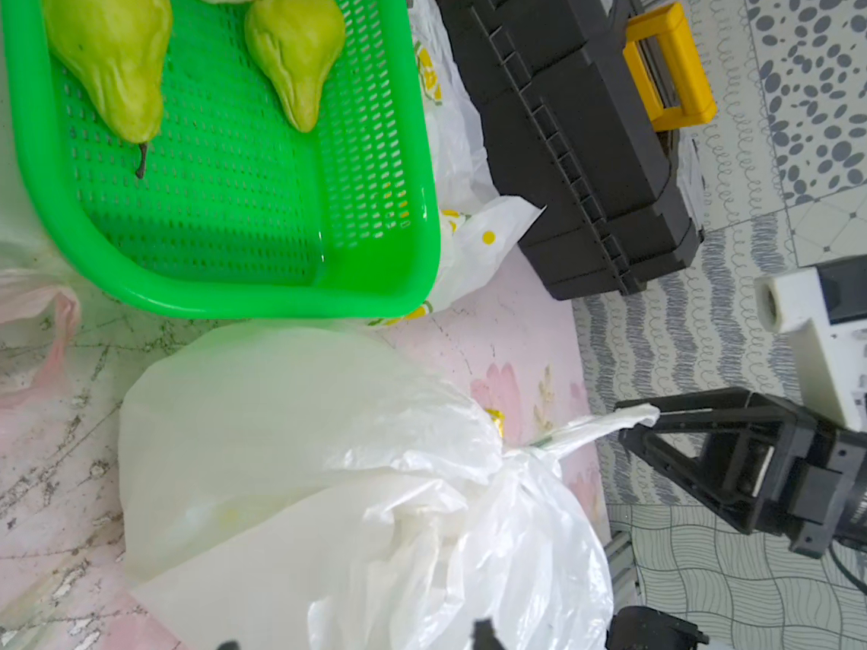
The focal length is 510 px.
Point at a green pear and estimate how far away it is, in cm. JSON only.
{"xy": [296, 22], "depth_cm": 35.7}
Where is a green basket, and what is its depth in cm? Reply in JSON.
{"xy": [271, 222], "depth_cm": 39.0}
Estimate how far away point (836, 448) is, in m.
0.260
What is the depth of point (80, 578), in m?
0.274
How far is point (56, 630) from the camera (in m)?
0.263
